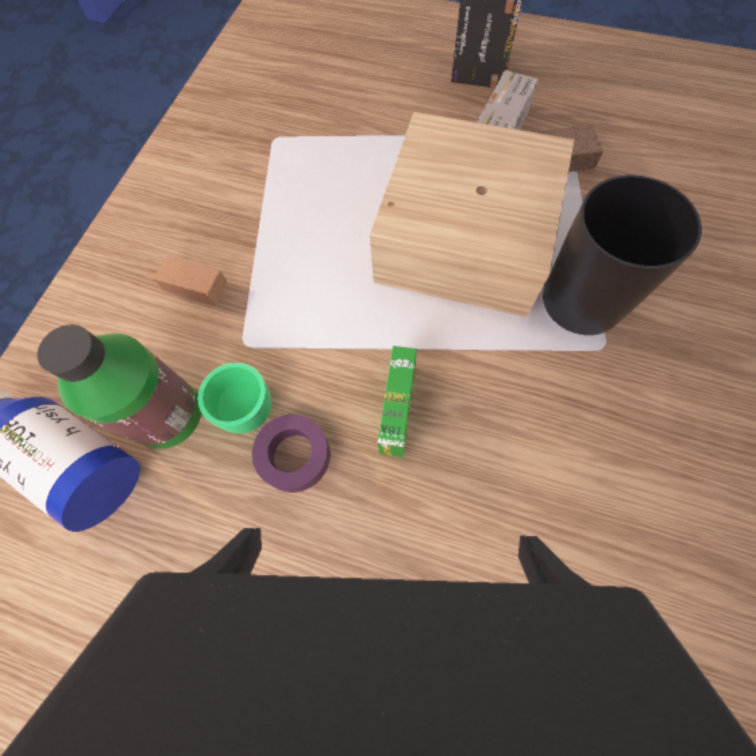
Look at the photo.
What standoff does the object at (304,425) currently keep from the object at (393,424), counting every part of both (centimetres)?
4
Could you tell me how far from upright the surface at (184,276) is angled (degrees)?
90
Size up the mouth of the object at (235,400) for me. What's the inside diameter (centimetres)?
4
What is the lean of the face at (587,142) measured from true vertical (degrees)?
90
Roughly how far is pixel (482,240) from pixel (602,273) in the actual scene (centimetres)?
9
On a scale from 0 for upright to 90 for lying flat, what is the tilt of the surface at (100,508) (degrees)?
0
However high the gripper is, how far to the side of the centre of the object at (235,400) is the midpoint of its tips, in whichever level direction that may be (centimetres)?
16
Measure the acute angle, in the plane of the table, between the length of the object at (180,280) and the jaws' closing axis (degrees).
17
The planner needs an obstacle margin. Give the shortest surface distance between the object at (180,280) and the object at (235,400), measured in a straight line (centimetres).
7
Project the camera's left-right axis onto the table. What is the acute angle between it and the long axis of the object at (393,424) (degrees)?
81
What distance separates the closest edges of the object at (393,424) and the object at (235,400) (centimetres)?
9
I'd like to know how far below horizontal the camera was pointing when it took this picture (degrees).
68
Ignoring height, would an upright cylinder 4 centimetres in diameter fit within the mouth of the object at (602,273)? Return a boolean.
true
